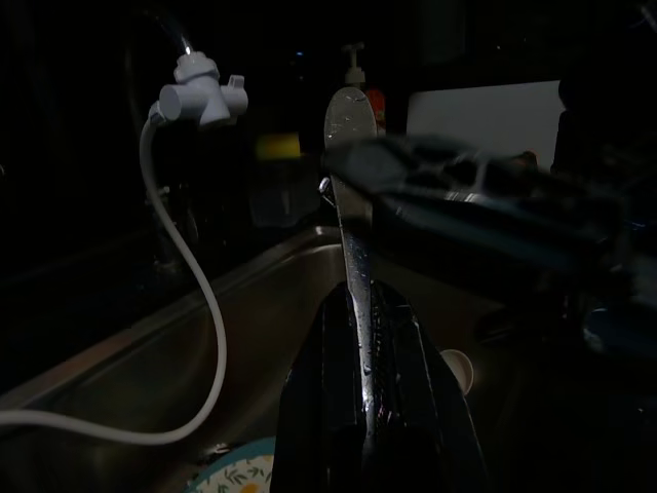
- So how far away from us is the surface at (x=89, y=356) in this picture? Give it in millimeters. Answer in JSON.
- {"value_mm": 424}
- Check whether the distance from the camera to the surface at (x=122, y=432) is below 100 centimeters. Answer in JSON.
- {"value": true}
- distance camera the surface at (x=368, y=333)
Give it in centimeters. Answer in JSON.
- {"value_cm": 8.4}
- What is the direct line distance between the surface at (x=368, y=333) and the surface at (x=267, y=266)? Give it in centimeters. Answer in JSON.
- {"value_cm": 54.6}
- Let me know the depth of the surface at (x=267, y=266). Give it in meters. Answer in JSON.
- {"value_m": 0.621}
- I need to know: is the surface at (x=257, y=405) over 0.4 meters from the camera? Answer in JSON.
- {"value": true}
